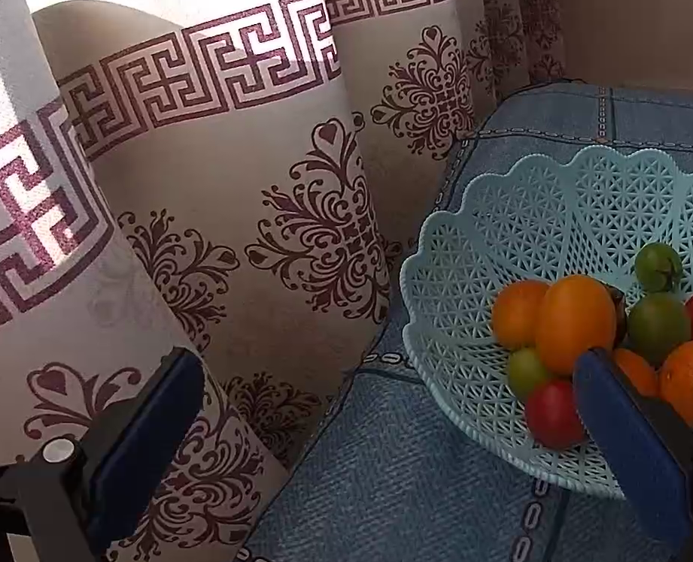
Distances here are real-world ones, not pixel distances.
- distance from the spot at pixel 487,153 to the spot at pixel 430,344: 230 millimeters
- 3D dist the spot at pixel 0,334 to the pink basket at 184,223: no pink basket in this image
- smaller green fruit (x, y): 530,372
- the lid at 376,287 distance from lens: not found
